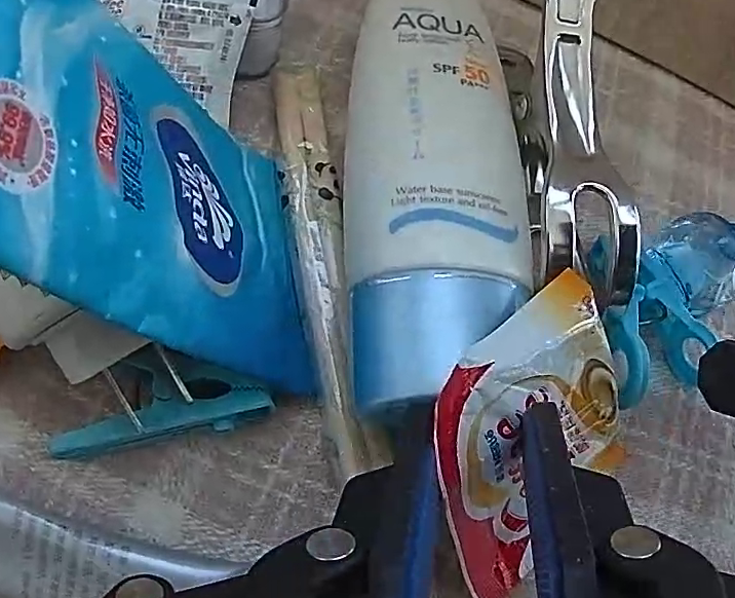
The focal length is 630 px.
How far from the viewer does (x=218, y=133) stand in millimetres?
142

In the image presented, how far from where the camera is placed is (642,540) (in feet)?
0.237

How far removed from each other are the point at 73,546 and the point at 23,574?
0.051ft

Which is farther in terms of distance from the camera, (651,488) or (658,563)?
(651,488)

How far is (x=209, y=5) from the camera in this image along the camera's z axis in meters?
0.151

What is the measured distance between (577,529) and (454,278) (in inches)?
2.61

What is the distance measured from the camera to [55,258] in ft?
0.260

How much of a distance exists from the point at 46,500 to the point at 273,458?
0.057 metres

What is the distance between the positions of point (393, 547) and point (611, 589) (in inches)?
1.11

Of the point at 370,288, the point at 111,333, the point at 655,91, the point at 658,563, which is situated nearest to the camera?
the point at 658,563

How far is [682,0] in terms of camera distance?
18.6 cm

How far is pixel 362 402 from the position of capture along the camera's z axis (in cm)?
13.1

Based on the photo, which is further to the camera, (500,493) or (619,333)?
(619,333)

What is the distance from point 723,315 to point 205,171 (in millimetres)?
153

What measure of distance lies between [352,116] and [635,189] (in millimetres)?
94

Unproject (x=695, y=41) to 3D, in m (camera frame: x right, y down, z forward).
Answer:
(0.119, -0.095, 0.196)

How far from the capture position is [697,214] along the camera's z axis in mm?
175

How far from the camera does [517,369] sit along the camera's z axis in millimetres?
123

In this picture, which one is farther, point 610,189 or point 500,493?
point 610,189

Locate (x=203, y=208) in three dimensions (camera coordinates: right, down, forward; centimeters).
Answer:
(-3.3, -1.7, 12.1)

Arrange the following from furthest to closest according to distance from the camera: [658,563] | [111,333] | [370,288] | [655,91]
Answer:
[655,91] > [370,288] > [111,333] > [658,563]

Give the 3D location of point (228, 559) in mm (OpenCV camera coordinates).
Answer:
(-33, 58, 131)

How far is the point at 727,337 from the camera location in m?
0.169
